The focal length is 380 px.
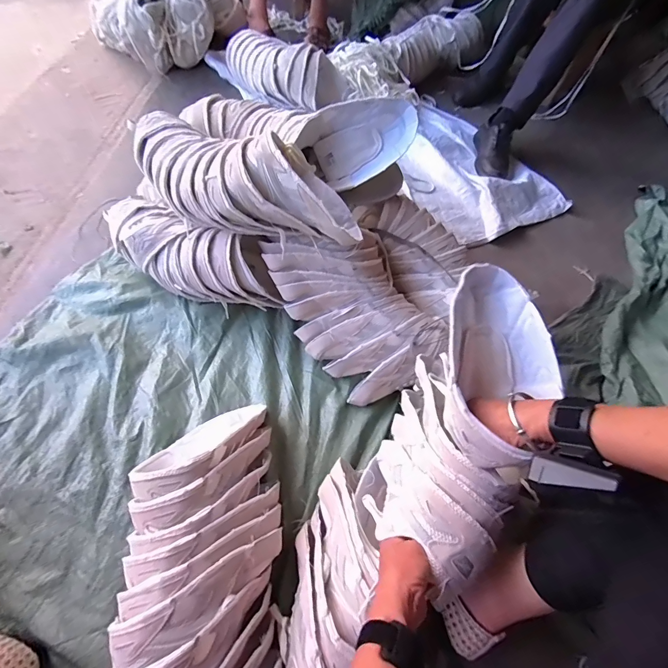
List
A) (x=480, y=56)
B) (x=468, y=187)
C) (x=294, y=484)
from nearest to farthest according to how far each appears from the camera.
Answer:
(x=294, y=484)
(x=468, y=187)
(x=480, y=56)

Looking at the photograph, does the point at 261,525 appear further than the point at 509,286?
Yes

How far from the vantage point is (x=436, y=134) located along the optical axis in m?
1.261

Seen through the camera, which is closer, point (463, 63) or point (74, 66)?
point (74, 66)

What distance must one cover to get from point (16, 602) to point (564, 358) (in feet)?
3.544

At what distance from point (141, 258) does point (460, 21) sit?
1520 millimetres

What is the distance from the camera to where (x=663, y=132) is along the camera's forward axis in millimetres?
1805

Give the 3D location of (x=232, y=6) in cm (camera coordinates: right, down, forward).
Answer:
(-37.9, -121.9, 141.7)

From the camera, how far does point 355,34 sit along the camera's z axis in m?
1.473

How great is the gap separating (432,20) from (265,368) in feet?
4.928

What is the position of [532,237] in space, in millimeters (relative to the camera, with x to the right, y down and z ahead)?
(565, -275, 1080)

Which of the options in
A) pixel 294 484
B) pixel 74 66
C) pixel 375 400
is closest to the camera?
pixel 294 484

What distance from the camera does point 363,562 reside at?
482mm

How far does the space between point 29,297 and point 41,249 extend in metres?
0.151

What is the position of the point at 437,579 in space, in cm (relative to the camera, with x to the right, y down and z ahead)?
(11.2, 26.7, 41.4)

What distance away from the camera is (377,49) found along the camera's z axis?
1.271 meters

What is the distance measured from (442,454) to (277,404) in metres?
0.360

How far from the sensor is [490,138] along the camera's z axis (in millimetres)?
1207

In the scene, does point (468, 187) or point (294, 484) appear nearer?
point (294, 484)

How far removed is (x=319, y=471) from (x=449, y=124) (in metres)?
1.245

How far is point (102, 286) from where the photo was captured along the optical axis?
32.08 inches

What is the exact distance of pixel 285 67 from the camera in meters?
1.161

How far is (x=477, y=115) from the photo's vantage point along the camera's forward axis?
1505 millimetres
